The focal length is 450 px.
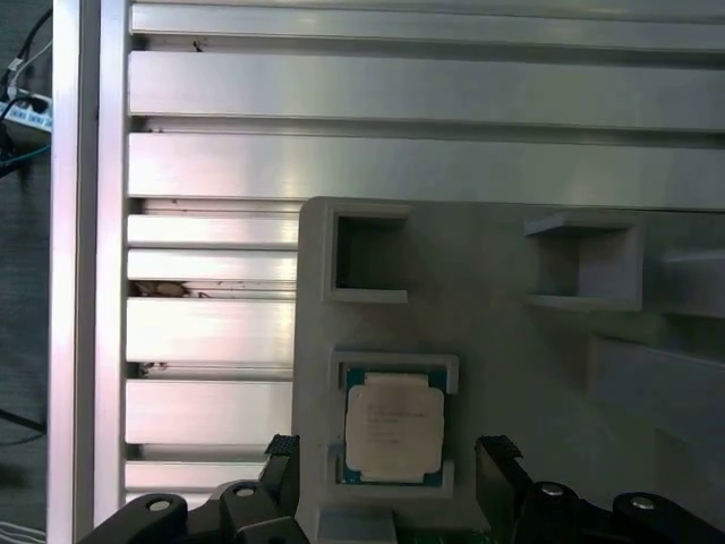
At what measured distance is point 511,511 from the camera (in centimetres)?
10.5

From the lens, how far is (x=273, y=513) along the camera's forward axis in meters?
0.091

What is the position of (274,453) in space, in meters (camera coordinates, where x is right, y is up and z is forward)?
(-0.025, -0.050, 0.128)

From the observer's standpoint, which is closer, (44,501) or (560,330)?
(560,330)

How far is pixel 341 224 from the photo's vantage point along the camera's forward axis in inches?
7.59

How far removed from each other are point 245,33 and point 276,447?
192 millimetres

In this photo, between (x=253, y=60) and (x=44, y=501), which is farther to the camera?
(x=44, y=501)

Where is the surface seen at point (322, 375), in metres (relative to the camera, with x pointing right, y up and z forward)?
(-0.019, -0.046, 0.212)

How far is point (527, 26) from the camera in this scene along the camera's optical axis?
22.0 centimetres

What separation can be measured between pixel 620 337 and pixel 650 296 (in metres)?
0.025

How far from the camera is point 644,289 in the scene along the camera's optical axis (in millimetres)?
217

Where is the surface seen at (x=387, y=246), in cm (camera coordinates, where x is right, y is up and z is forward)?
(1.2, 1.5, 21.2)

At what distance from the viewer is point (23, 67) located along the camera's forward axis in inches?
39.71

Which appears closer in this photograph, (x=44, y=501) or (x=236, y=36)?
(x=236, y=36)

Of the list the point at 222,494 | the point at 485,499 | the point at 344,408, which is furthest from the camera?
the point at 344,408

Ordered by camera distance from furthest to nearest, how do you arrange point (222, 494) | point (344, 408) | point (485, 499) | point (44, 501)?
point (44, 501) → point (344, 408) → point (485, 499) → point (222, 494)

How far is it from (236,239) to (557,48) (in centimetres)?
18.5

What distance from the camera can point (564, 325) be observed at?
0.215 metres

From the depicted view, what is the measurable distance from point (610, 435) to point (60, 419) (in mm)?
266

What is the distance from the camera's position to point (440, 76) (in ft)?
0.717

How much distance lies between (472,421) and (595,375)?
0.062 metres

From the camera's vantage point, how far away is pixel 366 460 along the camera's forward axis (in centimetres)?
19.8

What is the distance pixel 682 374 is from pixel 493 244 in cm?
9.1
